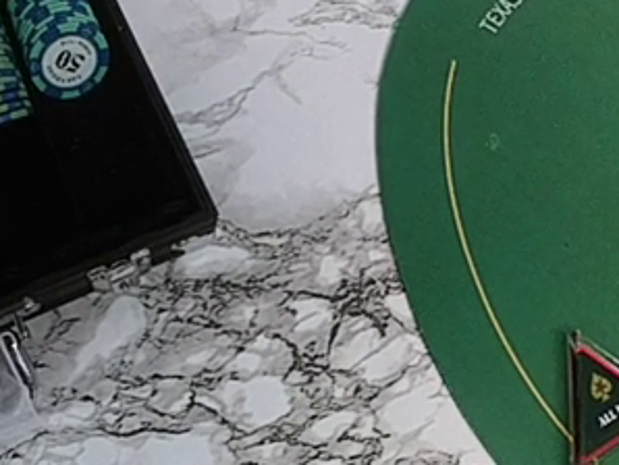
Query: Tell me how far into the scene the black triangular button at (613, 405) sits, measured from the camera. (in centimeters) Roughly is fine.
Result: 31
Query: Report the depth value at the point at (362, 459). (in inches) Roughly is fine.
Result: 11
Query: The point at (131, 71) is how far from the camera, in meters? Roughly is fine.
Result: 0.32
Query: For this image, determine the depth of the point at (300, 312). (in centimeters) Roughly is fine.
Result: 31
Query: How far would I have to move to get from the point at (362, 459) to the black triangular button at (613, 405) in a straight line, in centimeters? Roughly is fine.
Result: 13
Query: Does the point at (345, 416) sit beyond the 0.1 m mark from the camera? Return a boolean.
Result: true
